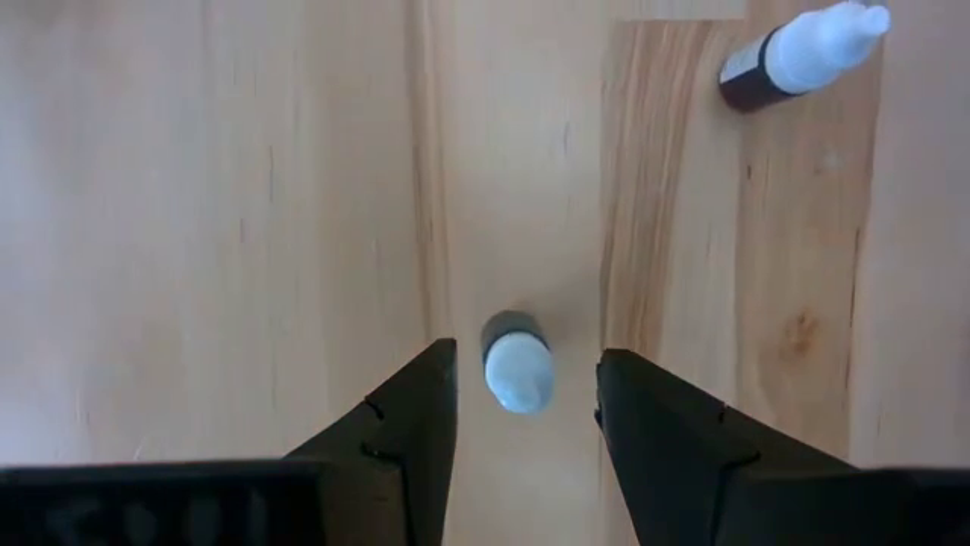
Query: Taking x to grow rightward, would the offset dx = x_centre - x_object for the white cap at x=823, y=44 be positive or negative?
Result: Negative.
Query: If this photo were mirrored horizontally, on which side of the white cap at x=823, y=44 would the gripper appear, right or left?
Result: Right.
